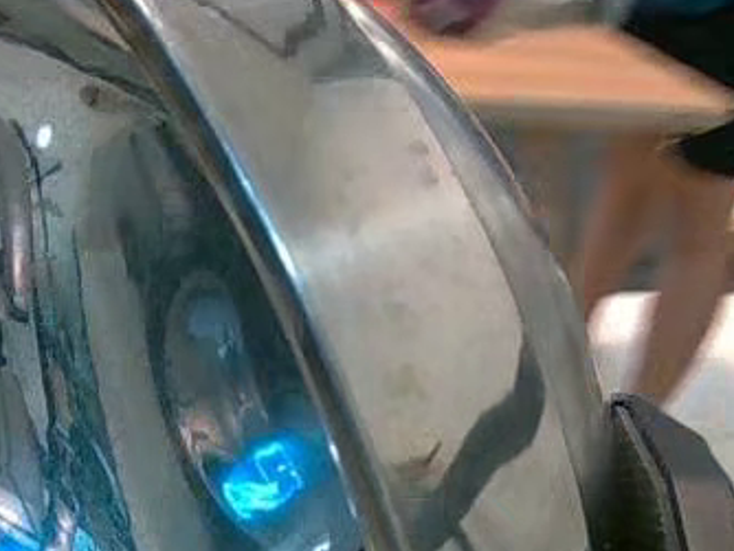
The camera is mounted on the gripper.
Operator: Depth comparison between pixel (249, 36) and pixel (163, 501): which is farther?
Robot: pixel (163, 501)
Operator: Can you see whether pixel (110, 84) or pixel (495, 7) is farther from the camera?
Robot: pixel (495, 7)
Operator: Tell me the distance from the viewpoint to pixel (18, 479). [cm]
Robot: 17.7
